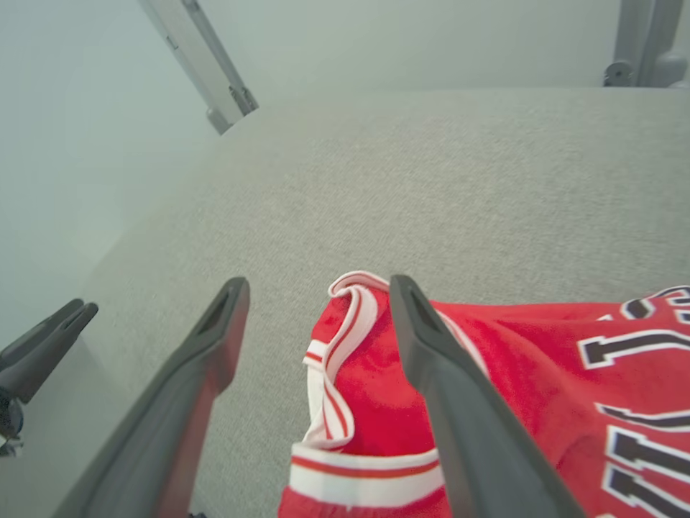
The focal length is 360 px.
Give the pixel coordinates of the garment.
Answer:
(497, 378)

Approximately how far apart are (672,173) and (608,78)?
1.339 feet

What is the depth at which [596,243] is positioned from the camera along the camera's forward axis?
0.762ft

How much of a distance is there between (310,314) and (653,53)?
0.566 metres

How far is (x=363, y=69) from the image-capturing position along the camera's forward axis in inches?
28.91

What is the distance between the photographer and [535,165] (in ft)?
0.940

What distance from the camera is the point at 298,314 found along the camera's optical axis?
0.308m

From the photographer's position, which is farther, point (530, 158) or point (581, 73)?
point (581, 73)

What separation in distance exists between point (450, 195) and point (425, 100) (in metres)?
0.144

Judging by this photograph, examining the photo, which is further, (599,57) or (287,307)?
(599,57)

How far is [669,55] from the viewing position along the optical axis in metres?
0.473

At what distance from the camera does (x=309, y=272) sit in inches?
13.12

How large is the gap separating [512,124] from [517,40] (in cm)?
34.2

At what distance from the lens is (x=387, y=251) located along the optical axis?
310 mm

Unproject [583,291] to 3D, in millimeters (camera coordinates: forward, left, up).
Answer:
(218, -138, -19)

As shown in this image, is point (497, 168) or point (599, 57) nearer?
point (497, 168)

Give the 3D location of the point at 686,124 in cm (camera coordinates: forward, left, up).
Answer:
(25.3, -23.2, 9.2)

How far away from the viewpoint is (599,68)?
532 millimetres
